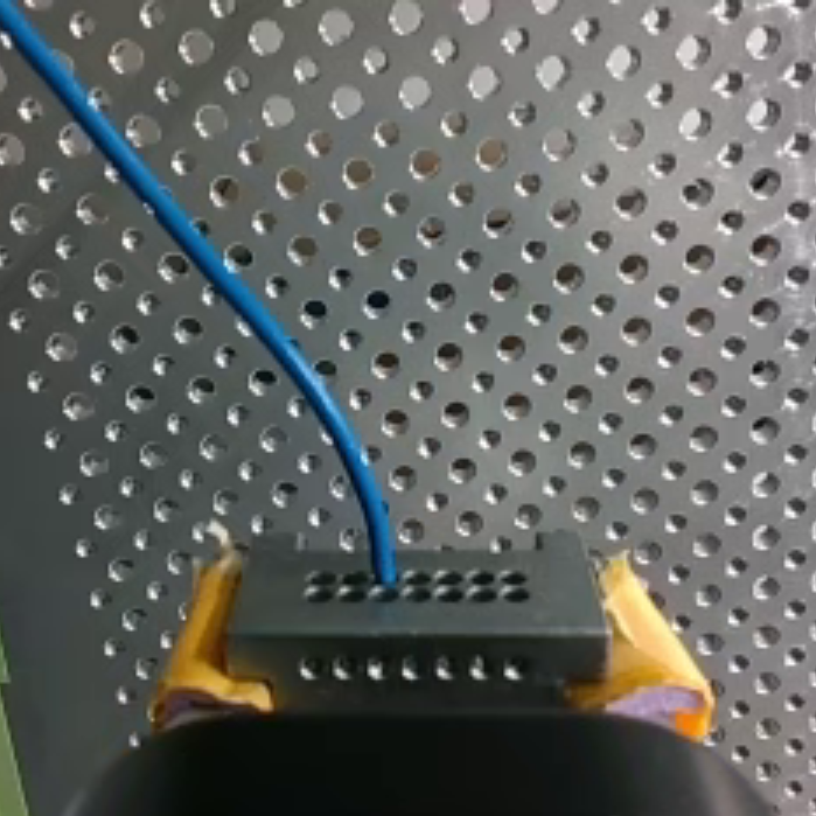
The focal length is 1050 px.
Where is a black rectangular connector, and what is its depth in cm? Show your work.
Location: (474, 639)
Opposite edges: (232, 624), (603, 620)
Apparent span = sqrt((603 - 232)^2 + (624 - 620)^2) = 371 px
Actual span ≈ 4.3 cm
Distance = focal length * actual span / apparent span = 1050 * 4.3 / 371 = 12.2 cm
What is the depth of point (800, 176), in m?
0.318
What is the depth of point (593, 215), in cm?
32.0
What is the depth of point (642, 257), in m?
0.327
